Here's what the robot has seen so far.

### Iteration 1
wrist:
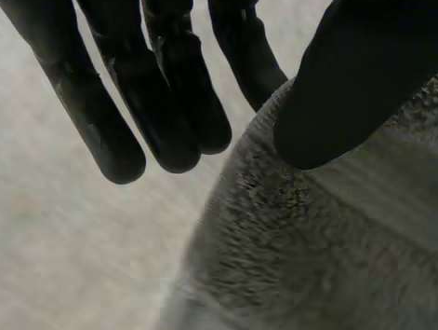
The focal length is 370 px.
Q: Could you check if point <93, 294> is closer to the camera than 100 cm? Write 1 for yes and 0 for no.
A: 1
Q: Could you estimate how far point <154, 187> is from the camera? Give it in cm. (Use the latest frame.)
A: 61.7
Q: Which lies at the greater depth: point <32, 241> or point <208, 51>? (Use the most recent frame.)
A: point <208, 51>

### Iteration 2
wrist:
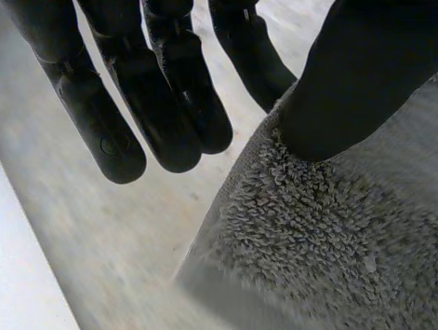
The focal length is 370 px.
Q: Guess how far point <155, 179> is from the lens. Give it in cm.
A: 71.1
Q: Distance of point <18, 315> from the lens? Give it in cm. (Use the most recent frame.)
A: 56.4

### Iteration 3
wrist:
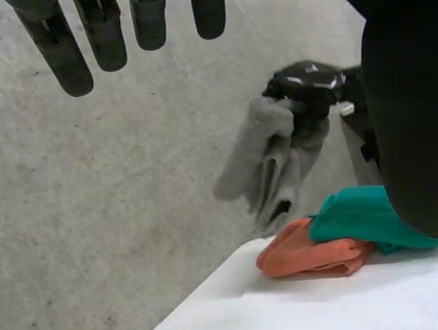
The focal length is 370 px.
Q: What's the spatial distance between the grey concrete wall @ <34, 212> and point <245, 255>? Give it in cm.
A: 49.6
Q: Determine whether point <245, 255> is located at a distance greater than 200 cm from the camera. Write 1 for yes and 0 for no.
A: 0
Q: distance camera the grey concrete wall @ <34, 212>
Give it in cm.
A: 64.4
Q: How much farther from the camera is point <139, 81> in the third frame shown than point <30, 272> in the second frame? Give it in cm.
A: 23.1
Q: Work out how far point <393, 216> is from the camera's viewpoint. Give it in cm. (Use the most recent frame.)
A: 54.6
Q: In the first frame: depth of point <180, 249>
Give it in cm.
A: 61.5
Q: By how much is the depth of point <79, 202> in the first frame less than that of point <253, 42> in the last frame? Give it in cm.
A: 72.8
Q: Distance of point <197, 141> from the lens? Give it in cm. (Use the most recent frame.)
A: 98.6
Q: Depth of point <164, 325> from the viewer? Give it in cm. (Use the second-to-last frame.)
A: 58.2
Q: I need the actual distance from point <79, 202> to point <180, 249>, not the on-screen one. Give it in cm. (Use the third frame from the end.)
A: 18.2
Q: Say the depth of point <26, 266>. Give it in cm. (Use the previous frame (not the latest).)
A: 66.9
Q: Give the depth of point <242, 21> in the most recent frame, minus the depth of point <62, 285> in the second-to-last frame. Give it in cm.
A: 60.4
